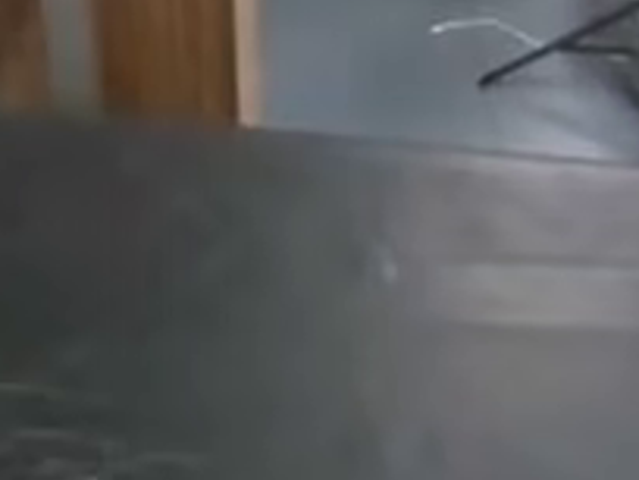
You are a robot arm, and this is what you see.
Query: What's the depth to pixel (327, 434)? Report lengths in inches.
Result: 10.4 inches
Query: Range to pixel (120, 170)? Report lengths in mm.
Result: 362 millimeters
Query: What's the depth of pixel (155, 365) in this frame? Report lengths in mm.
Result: 283 millimeters
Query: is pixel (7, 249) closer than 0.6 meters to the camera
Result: yes
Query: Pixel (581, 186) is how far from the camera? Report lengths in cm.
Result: 37.1 centimeters
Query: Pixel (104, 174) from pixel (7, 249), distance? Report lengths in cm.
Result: 5.0 centimeters
